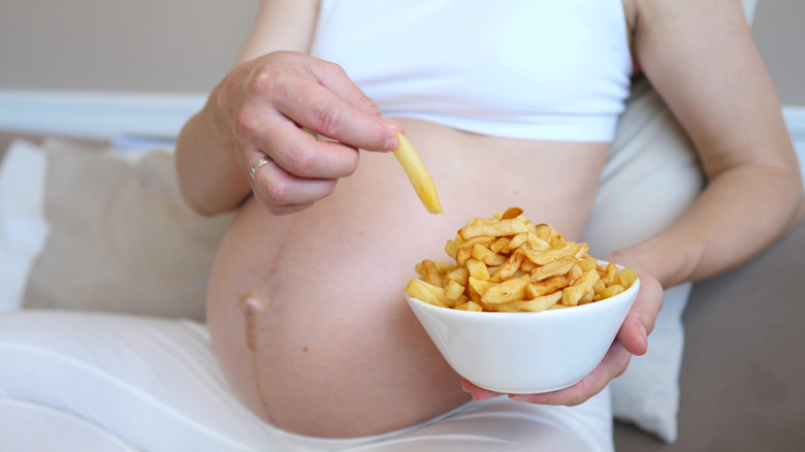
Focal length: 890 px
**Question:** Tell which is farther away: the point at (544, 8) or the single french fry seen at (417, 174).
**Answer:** the point at (544, 8)

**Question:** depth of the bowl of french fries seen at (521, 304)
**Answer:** 538 millimeters

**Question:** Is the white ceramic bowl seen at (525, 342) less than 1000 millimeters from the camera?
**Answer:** yes

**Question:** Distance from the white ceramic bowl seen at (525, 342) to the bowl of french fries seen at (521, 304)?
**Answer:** 26 millimeters

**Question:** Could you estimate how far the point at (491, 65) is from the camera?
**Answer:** 774 millimeters

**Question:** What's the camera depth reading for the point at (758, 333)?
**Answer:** 846 millimeters

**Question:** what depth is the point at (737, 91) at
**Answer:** 780 millimeters

